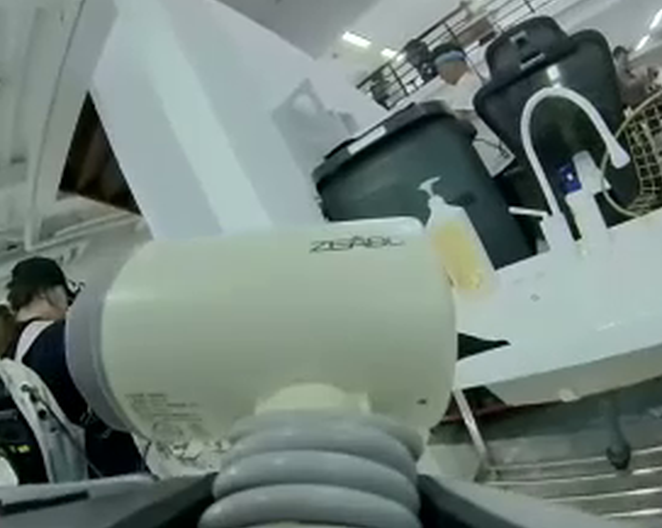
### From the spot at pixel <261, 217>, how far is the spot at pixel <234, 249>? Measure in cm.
98.8

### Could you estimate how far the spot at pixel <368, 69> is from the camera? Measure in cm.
656.4

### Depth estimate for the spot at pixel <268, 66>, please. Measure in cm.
315.3

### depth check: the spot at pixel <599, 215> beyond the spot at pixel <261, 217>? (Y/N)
N

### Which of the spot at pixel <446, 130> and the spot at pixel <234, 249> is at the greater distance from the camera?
spot at pixel <446, 130>

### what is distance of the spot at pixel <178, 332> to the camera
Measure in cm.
10.6

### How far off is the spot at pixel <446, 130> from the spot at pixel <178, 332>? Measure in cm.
119.3

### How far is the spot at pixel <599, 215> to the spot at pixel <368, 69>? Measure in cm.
689.1

